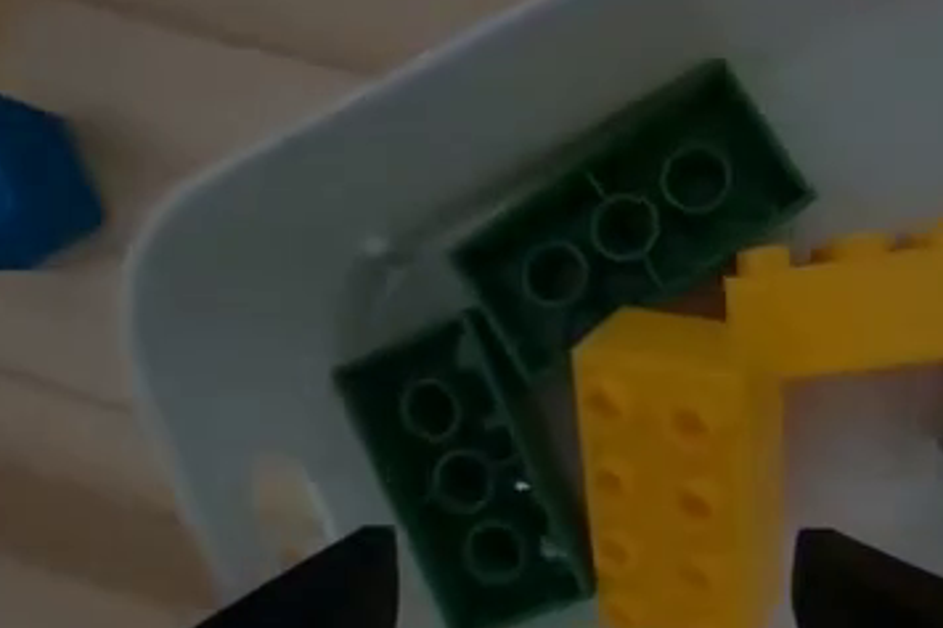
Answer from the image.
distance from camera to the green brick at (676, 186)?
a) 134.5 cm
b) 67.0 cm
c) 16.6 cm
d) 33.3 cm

c

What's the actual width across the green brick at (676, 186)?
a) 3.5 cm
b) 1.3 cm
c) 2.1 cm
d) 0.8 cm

a

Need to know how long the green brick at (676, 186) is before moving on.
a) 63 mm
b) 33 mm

a

